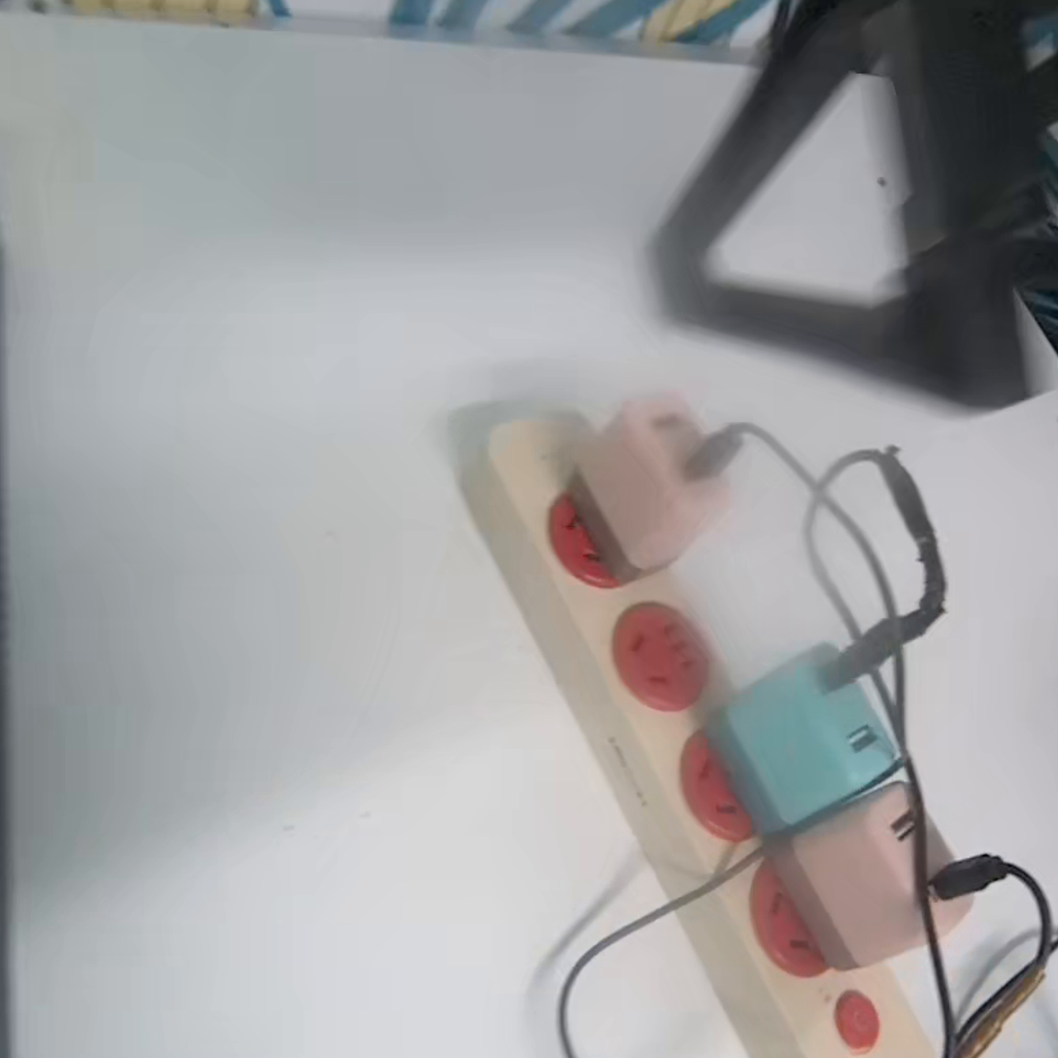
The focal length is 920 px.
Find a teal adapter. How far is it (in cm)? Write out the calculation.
Location: (798, 738)
Edge pixels: (731, 779), (869, 702)
Span in pixels = sqrt((869 - 731)^2 + (779 - 702)^2) = 158 px
Actual span: about 4.9 cm
Distance = focal length * actual span / span in pixels = 920 * 4.9 / 158 = 28.5 cm
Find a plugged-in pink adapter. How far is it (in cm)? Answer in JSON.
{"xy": [843, 863], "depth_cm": 26.9}
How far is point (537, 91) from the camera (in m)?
0.44
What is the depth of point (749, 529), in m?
0.39
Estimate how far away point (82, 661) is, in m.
0.26
